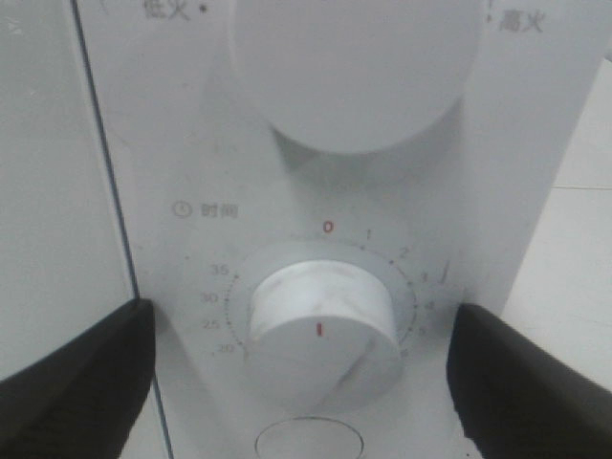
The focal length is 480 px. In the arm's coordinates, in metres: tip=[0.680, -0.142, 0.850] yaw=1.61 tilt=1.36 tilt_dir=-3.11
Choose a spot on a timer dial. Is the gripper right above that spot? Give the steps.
Timer dial: pixel (323, 337)
Going straight down, the gripper lands at: (307, 336)
Error right in the picture ≈ 0.002 m
Error up in the picture ≈ -0.013 m
Picture right, in the arm's axes = (cos(yaw), sin(yaw)) = (cos(1.61), sin(1.61)) = (-0.039, 0.999)
Picture up, in the arm's axes = (-sin(yaw), cos(yaw)) = (-0.999, -0.039)
Move = error right · picture right + error up · picture up = 0.002 · (-0.039, 0.999) + (-0.013) · (-0.999, -0.039) = (0.013, 0.003) m
Goal = tip + move = (0.680, -0.142) + (0.013, 0.003) = (0.693, -0.139) m
Distance to move = √(0.013² + 0.003²) = 0.013 m
Lined up (within 0.02 m)? 0.013 < 0.02, so yes
